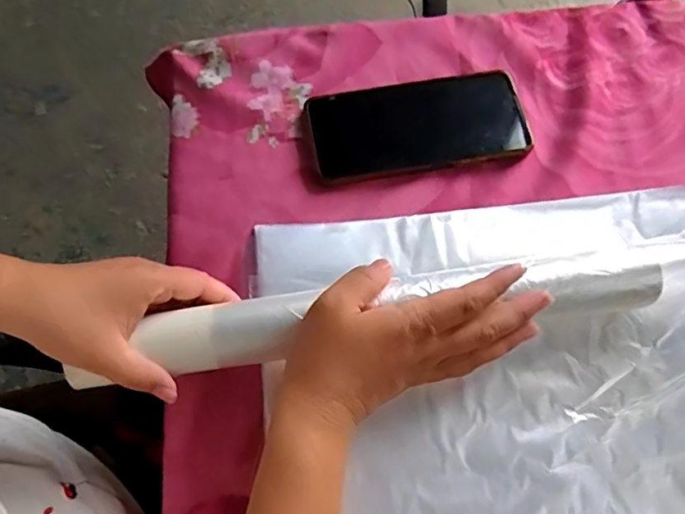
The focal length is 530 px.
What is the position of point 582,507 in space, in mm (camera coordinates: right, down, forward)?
(141, 149, 318)

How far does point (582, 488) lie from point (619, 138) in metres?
0.26

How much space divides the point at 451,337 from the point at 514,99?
0.700 ft

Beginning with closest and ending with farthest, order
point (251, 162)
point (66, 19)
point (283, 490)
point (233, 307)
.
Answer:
point (283, 490), point (233, 307), point (251, 162), point (66, 19)

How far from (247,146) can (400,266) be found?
155mm

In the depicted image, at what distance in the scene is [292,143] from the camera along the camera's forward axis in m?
0.42

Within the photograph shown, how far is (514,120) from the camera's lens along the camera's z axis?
411 millimetres

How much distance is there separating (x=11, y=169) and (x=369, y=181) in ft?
3.25

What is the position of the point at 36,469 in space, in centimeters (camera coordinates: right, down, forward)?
(-20.2, 14.0, 33.5)

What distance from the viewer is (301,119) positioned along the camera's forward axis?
1.392 feet

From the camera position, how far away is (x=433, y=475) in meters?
0.32

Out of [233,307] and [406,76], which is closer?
[233,307]

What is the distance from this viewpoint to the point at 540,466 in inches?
12.87

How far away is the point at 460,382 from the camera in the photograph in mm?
342

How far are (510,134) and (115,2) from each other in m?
1.17

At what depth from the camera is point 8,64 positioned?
111.9cm

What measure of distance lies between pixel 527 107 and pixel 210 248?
26.5cm

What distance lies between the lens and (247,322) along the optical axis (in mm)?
313

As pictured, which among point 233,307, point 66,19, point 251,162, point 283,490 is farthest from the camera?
point 66,19

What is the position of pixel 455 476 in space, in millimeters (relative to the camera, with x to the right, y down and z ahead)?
(68, 134, 322)

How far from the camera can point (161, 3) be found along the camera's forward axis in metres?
1.25

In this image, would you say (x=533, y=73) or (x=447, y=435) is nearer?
(x=447, y=435)

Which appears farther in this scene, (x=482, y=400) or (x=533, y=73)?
(x=533, y=73)
